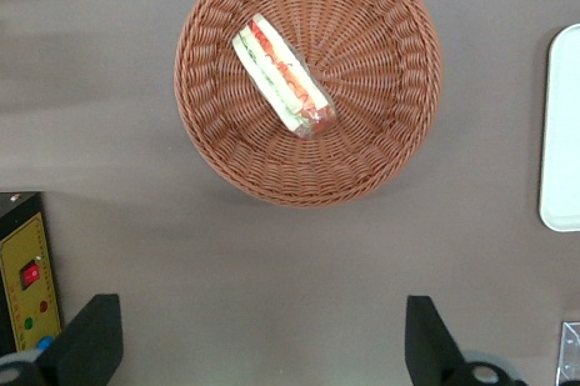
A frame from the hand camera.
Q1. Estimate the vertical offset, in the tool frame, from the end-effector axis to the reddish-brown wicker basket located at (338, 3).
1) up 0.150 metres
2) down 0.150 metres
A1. 1

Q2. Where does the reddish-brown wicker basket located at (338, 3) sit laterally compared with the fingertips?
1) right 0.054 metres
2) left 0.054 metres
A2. 1

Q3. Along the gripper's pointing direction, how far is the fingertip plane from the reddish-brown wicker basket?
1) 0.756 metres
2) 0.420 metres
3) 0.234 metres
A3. 2

